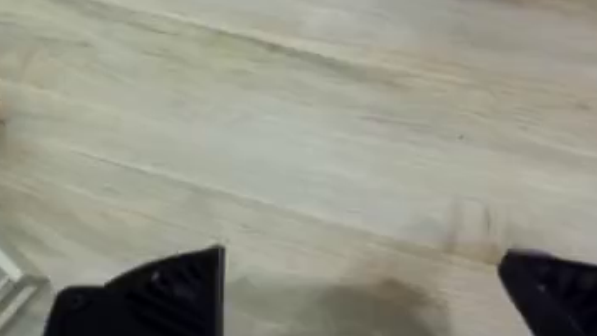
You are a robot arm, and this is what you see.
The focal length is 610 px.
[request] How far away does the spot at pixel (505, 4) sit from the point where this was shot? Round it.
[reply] 56 centimeters
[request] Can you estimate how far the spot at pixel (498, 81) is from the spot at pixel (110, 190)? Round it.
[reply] 34 centimeters
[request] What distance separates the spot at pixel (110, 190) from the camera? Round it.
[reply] 50 centimeters
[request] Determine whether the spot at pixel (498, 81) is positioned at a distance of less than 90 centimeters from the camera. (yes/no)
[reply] yes
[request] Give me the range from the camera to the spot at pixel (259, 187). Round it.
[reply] 51 centimeters
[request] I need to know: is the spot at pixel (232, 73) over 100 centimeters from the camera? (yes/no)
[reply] no
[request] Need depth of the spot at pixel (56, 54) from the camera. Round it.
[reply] 54 centimeters
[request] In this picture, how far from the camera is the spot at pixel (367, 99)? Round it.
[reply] 53 centimeters
